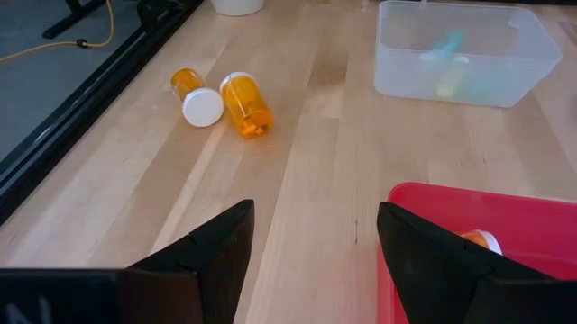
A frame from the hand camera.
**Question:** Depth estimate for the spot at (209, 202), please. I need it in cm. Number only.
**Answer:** 27.5

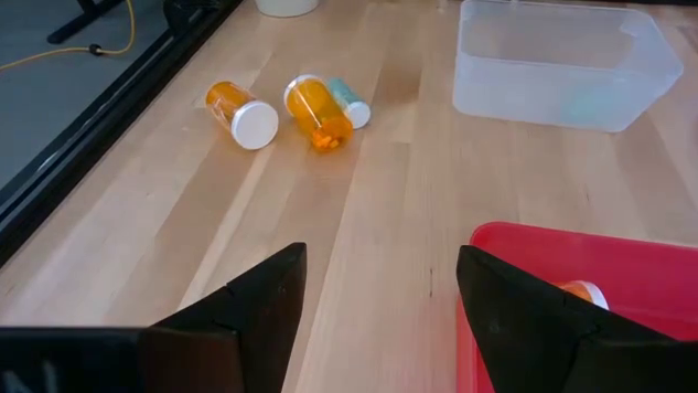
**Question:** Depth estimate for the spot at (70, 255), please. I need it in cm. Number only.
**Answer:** 27.0

